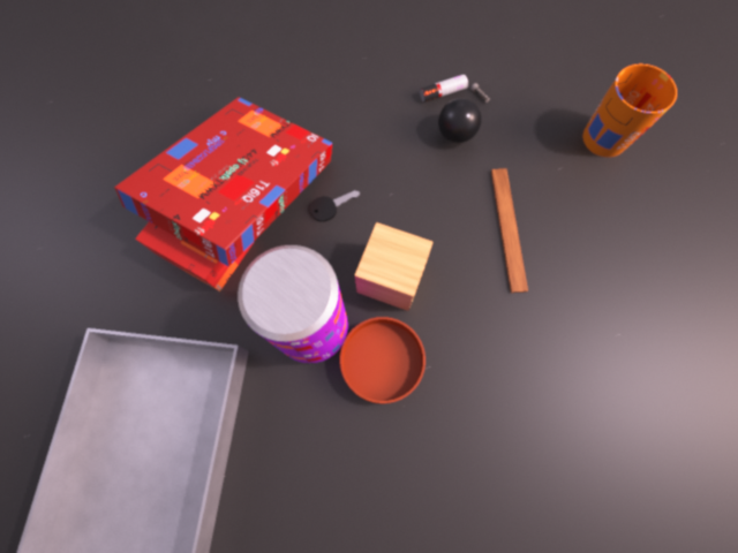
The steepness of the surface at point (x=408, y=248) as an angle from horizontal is 0°.
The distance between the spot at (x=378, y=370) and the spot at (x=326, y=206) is 7 in.
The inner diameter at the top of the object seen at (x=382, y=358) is 3 in.
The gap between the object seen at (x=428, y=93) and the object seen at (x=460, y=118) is 1 in.
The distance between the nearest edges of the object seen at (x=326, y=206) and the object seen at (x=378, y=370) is 4 in.
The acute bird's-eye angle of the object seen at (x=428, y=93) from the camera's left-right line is 21°.
